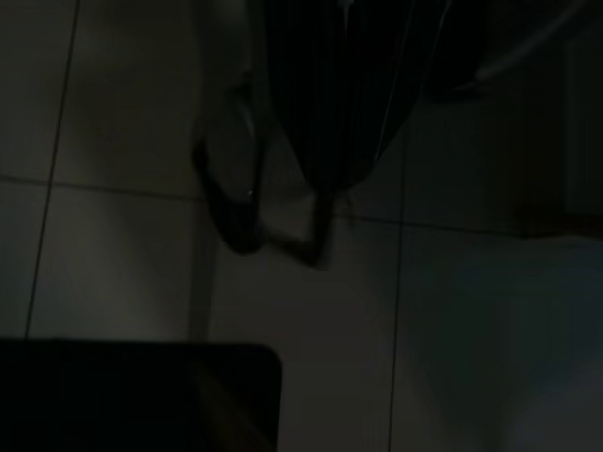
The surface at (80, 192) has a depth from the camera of 59 centimeters.
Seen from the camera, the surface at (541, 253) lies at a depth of 82 centimeters.
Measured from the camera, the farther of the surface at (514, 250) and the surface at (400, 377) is the surface at (514, 250).
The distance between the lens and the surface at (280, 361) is 64 centimeters.
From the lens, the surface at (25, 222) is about 57 centimeters away.
